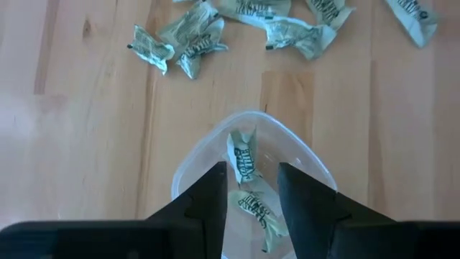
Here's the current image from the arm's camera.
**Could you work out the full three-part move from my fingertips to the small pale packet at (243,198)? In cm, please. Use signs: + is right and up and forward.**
[-0.2, -5.7, 5.8]

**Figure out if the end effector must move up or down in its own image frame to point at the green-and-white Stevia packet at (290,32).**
up

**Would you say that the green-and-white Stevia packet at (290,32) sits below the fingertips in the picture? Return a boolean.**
False

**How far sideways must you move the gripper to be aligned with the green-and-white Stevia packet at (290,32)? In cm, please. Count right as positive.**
3.6

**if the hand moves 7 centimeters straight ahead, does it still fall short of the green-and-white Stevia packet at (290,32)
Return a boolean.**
True

